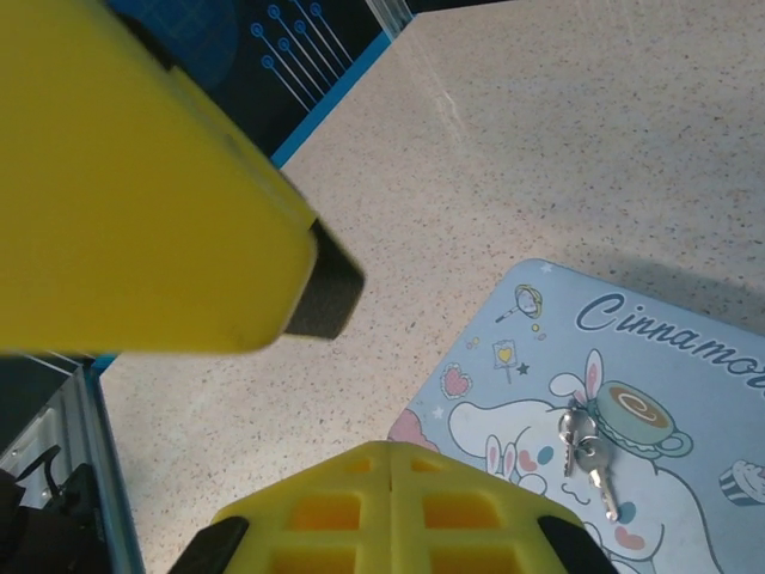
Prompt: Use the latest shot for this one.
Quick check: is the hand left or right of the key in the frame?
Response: Left

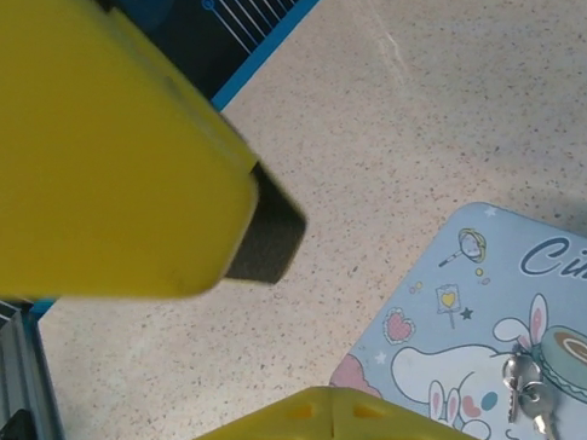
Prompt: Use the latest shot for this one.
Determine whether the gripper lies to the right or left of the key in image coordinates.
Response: Left

